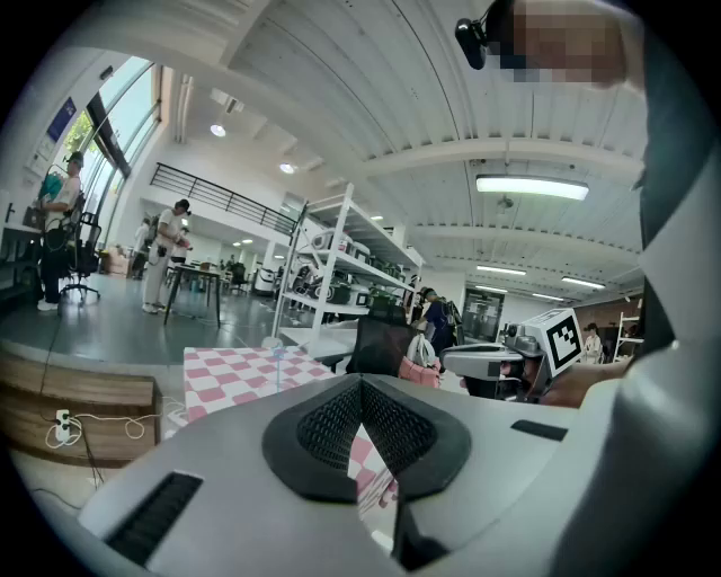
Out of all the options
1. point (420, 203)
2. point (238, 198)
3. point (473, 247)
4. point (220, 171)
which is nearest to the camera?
point (420, 203)

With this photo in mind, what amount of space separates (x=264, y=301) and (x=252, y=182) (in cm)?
457.4

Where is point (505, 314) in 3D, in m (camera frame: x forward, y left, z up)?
(4.935, -5.148, -0.906)

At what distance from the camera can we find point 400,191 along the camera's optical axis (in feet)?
8.034

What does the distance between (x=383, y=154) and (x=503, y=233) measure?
2.541 metres

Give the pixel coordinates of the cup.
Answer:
[278,364]

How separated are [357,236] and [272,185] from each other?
6.295m

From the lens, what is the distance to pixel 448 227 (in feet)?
10.112

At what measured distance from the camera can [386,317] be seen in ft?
5.118

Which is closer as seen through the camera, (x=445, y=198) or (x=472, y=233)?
(x=445, y=198)

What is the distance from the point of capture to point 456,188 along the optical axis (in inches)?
79.84

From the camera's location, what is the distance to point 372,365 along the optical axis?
144.6 cm

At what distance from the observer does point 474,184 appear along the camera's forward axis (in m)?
1.807

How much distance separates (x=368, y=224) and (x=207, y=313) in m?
2.929

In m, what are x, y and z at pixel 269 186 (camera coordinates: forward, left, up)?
(5.728, 3.603, 4.123)

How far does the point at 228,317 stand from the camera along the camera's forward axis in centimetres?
249.7

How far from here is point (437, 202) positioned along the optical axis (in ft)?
8.111

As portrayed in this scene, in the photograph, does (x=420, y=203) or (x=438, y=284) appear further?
(x=438, y=284)
